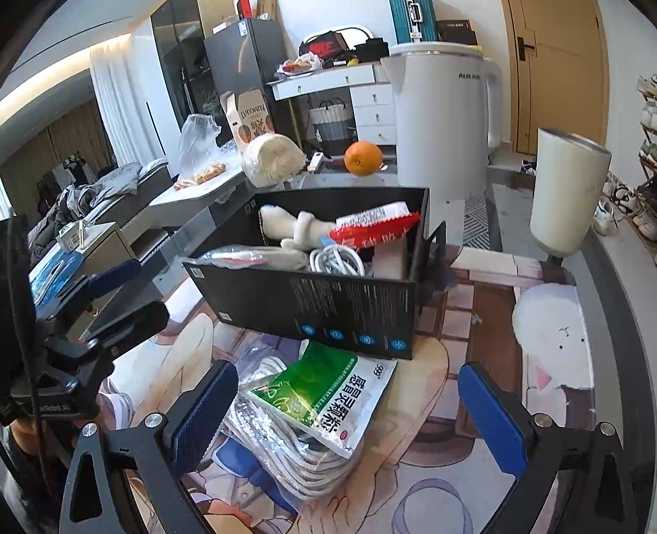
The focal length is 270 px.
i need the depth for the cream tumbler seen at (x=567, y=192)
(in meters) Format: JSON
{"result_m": 0.169}
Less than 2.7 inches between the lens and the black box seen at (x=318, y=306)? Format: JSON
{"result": false}
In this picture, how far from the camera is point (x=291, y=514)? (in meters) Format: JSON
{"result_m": 0.103}
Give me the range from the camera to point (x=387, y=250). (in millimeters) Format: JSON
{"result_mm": 205}
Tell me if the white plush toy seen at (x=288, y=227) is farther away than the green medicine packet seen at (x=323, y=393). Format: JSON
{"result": true}
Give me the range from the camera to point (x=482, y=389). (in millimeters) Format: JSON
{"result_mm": 77}
